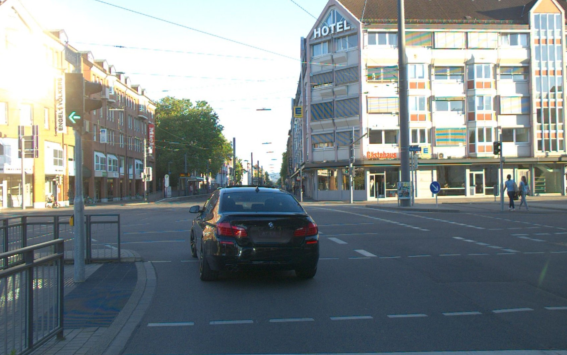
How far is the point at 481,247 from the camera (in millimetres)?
12922

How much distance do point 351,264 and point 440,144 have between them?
45.2m

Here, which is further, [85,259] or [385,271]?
[85,259]

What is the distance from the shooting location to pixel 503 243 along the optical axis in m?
13.8

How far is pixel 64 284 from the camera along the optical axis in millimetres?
5319

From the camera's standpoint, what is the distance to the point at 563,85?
5350 cm

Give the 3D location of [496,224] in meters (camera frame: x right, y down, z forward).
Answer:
(7.42, 1.57, 18.60)

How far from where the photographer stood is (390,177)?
59.9 m

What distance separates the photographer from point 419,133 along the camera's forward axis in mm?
52429

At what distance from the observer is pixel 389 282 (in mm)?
8424

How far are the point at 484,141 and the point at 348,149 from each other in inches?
531

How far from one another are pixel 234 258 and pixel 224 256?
0.16 metres

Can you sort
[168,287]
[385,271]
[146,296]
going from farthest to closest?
[385,271], [168,287], [146,296]

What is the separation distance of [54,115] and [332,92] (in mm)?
29597

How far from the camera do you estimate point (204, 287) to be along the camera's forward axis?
785 centimetres

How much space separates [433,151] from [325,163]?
426 inches

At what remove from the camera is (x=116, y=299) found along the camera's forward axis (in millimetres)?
7098

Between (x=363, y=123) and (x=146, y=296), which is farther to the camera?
(x=363, y=123)

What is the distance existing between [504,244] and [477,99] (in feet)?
141

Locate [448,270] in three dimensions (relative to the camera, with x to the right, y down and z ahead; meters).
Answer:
(2.93, 1.57, 9.45)

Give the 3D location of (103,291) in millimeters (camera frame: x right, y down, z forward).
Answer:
(-2557, 1540, 7626)

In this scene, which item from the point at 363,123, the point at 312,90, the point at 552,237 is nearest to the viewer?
the point at 552,237
